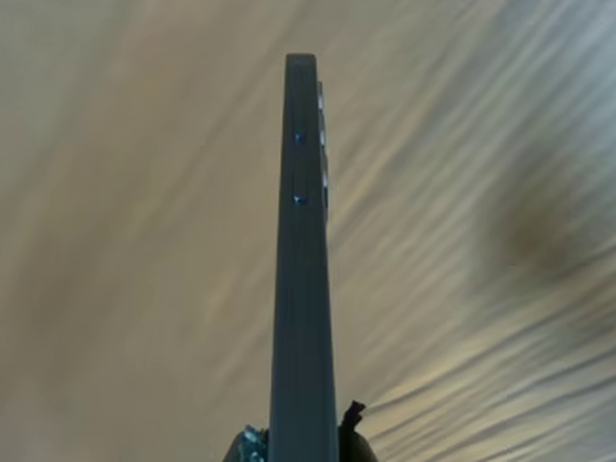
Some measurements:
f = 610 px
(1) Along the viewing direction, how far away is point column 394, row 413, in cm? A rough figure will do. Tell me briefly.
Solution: Looks like 31 centimeters.
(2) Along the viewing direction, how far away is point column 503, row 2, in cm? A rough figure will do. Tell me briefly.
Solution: Looks like 27 centimeters.
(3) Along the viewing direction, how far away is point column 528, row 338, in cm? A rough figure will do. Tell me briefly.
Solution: Looks like 26 centimeters.
